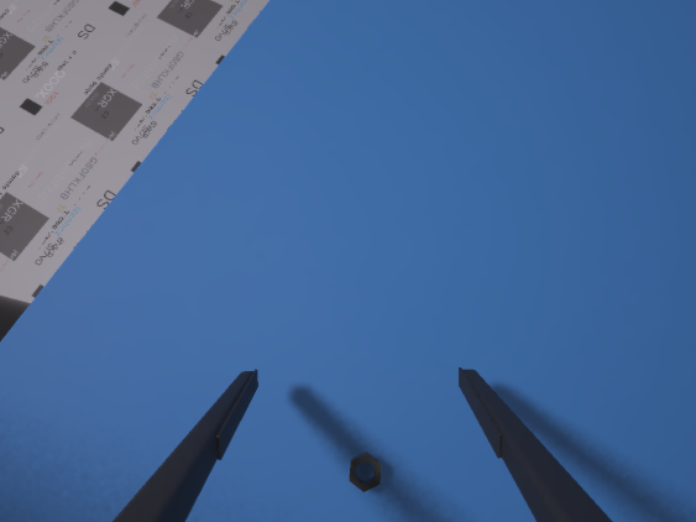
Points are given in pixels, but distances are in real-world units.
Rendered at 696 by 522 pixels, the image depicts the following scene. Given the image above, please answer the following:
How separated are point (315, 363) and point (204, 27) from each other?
116.0 cm

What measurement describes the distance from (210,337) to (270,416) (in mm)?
34

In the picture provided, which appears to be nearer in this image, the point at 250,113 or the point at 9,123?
the point at 250,113

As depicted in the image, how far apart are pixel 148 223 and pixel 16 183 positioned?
104.7cm

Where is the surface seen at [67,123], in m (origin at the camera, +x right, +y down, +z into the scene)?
(-0.640, -0.314, 1.012)

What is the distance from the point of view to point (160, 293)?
15.7cm

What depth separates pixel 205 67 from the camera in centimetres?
104.8

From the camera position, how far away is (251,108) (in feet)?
0.586

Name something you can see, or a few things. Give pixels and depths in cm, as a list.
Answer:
- nut (370, 483): 13.4 cm

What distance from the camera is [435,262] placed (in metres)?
0.159

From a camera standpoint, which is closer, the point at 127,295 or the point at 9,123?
the point at 127,295

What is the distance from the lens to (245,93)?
18.1cm

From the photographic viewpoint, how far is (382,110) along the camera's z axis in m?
0.177

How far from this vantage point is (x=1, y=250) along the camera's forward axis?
927 mm

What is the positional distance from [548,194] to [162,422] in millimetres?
159

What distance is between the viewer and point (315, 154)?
6.78 inches

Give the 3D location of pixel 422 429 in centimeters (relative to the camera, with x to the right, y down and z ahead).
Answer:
(2.4, 5.5, 14.3)
